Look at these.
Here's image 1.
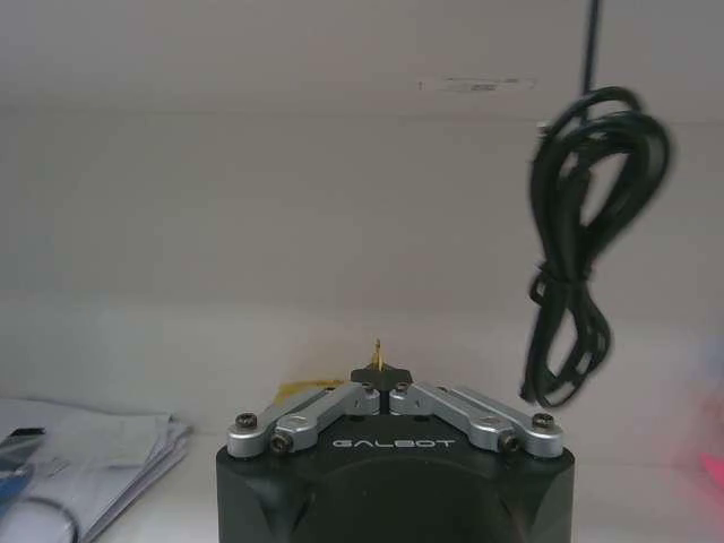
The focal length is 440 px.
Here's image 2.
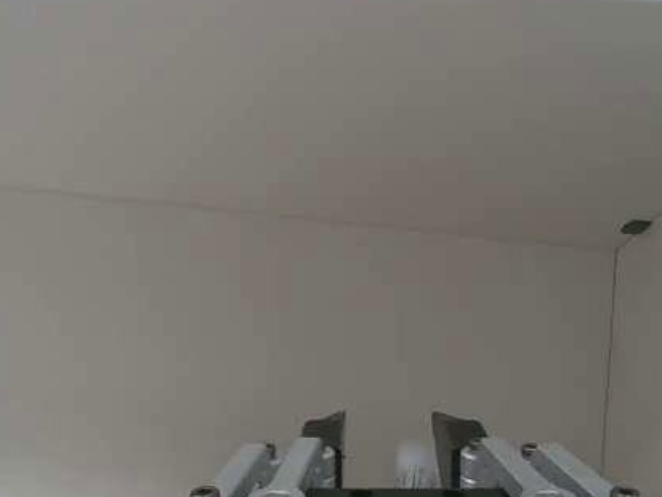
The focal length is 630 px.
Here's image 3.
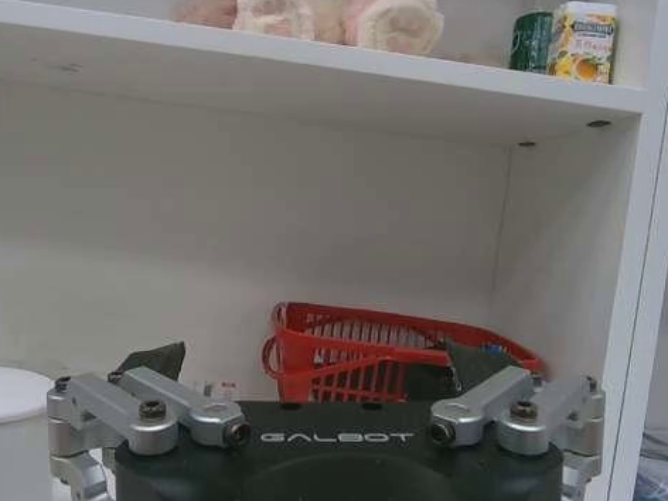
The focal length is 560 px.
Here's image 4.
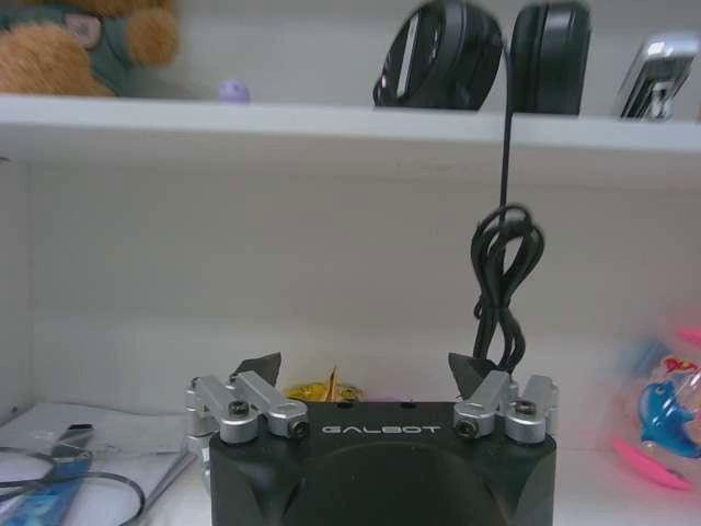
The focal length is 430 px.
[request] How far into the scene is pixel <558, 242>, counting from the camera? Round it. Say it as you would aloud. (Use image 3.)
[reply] Fifty-four centimetres
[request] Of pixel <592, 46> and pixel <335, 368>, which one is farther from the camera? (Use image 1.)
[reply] Pixel <335, 368>
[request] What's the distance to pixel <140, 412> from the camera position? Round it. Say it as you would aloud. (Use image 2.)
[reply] Thirty-eight centimetres
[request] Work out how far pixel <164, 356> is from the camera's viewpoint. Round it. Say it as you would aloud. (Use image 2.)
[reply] Thirty-nine centimetres
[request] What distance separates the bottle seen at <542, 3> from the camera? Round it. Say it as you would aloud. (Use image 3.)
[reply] Fifty-two centimetres
